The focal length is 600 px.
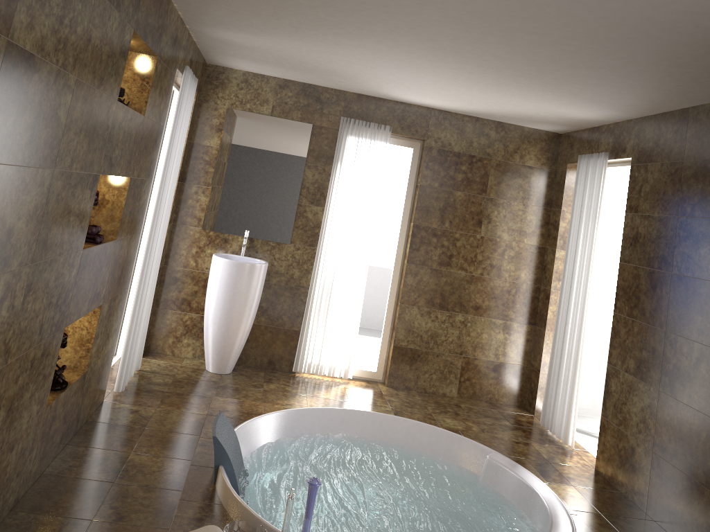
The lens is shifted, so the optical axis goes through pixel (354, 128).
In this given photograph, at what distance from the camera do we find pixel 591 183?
4857 mm

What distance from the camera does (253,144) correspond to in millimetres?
5278

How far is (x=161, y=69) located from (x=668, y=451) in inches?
148

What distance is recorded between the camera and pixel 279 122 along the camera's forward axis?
17.5ft

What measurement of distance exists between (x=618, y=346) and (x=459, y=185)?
6.14 feet

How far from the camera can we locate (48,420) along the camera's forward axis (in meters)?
2.77

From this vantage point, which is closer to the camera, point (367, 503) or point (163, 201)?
point (367, 503)

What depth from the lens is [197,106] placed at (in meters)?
5.26

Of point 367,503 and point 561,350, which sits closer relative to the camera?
point 367,503

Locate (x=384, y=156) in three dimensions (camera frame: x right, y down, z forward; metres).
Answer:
(0.27, 0.25, 5.39)

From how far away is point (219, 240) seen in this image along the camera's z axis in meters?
5.16

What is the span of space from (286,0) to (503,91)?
1907mm

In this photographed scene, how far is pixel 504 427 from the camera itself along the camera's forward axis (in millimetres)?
4701

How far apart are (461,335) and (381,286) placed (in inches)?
102

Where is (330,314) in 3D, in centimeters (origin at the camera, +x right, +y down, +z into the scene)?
(-21, 160, 517)

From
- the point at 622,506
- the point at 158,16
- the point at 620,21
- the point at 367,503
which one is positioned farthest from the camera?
the point at 622,506

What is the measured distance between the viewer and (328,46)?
3998 millimetres

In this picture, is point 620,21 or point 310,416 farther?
point 310,416

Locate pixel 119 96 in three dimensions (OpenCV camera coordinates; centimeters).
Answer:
(-122, -16, 311)

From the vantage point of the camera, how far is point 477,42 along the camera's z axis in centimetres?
334

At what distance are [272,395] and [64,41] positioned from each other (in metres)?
3.32

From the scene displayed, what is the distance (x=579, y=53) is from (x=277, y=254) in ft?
10.3

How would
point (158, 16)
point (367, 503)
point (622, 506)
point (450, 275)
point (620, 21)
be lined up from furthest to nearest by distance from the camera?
point (450, 275), point (622, 506), point (158, 16), point (367, 503), point (620, 21)
